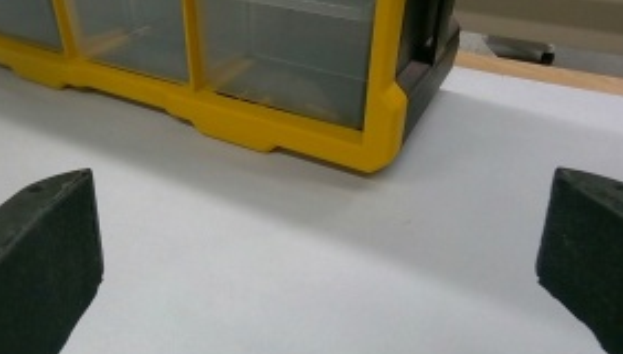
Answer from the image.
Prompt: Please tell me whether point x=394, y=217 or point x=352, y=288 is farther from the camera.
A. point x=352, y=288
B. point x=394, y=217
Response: B. point x=394, y=217

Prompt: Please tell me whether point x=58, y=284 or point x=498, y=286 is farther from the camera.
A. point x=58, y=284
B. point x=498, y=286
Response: B. point x=498, y=286

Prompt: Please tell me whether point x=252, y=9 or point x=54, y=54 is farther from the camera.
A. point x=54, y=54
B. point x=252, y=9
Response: A. point x=54, y=54

